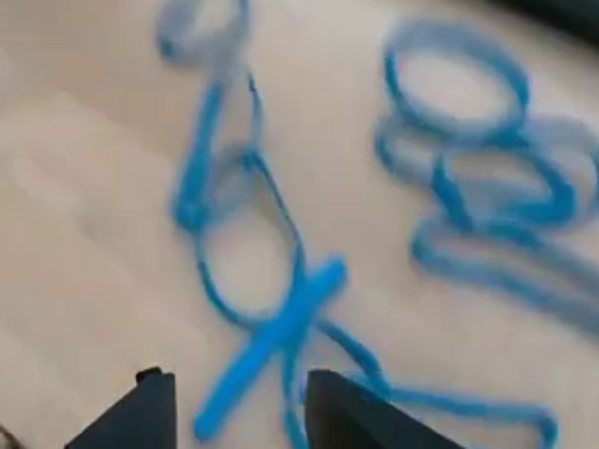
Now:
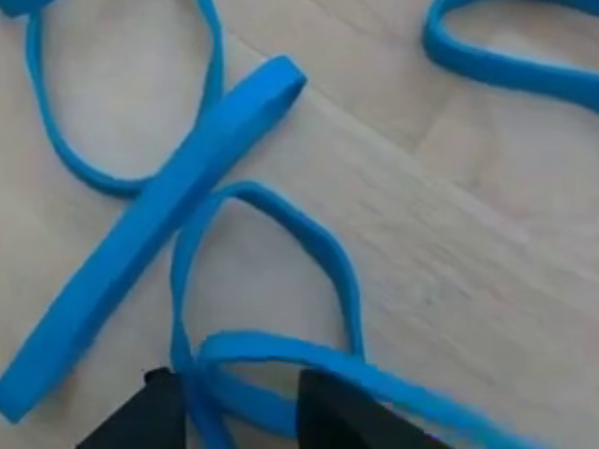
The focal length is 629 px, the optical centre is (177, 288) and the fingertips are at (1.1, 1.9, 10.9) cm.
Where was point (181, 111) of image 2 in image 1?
[282, 285]
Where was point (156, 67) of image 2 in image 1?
[266, 260]
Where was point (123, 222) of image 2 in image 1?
[257, 341]
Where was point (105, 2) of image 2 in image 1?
[237, 224]
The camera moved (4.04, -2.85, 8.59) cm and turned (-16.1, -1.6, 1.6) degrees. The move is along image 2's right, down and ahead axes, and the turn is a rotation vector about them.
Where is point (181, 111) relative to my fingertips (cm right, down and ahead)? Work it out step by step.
Match in image 1: (282, 285)
Lens distortion: small
With the camera's turn undone = (282, 285) rotated by (16.1, 1.6, -1.6) degrees = (302, 99)
Disparity in x = 302 - 181 = 121 px
Pixels from centre = 302 - 177 = 125 px
Depth = (focal length * move right - pixels from centre * move ahead) / disparity = (629 * 4.04 - 125 * 8.59) / 121 = (2541.16 - 1073.75) / 121 = 1467.41 / 121 = 12.1 cm
Right of the camera = (x - centre x) * depth / focal length = (181 - 177) * 12.1 / 629 = 0.1 cm
Down from the camera = (y - centre y) * depth / focal length = (111 - 288) * 12.1 / 629 = -3.4 cm
Offset = (right, down, depth) - fingertips = (0.1, -3.4, 12.1) - (1.1, 1.9, 10.9) = (-1.0, -5.3, 1.2) cm
Between the fingers? no
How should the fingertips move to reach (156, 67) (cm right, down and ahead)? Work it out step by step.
Match in image 1: (266, 260)
Lens distortion: small
With the camera's turn undone = (266, 260) rotated by (16.1, 1.6, -1.6) degrees = (286, 72)
Disparity in x = 286 - 156 = 130 px
Pixels from centre = 286 - 177 = 109 px
Depth = (focal length * move right - pixels from centre * move ahead) / disparity = (629 * 4.04 - 109 * 8.59) / 130 = (2541.16 - 936.31) / 130 = 1604.85 / 130 = 12.3 cm
Right of the camera = (x - centre x) * depth / focal length = (156 - 177) * 12.3 / 629 = -0.4 cm
Down from the camera = (y - centre y) * depth / focal length = (67 - 288) * 12.3 / 629 = -4.3 cm
Offset = (right, down, depth) - fingertips = (-0.4, -4.3, 12.3) - (1.1, 1.9, 10.9) = (-1.5, -6.2, 1.4) cm
Between the fingers? no
